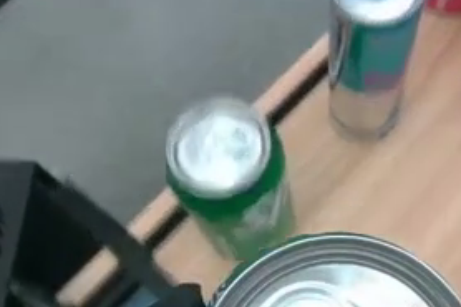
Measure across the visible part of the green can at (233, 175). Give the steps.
Real span ~ 6.0 cm
Edge pixels: (184, 208), (281, 144)
Span in the image = sqrt((281 - 184)**2 + (208 - 144)**2) = 116 px
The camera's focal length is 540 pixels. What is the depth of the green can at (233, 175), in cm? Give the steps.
Distance from the camera = focal length * real span / span in the image = 540 * 6.0 / 116 = 27.9 cm
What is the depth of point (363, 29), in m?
0.294
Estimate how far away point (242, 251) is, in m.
0.336
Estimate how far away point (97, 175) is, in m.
1.346
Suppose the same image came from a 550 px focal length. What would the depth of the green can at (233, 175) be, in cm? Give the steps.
Distance from the camera = focal length * real span / span in the image = 550 * 6.0 / 116 = 28.4 cm
